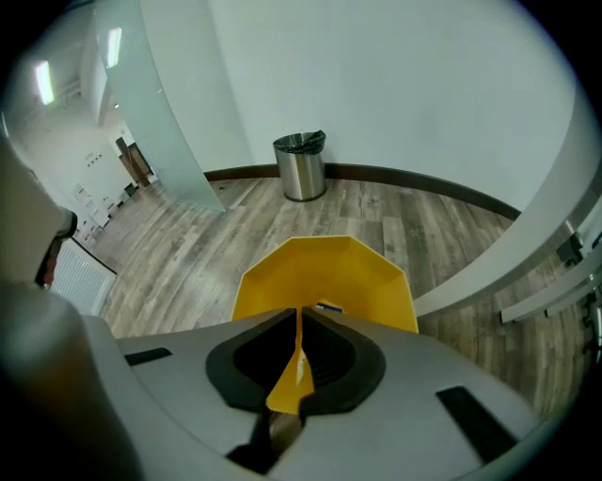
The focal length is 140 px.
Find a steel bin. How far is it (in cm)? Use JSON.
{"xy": [302, 165], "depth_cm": 59.5}
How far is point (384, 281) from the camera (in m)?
0.191
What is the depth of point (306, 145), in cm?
52.0
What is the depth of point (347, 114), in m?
0.547
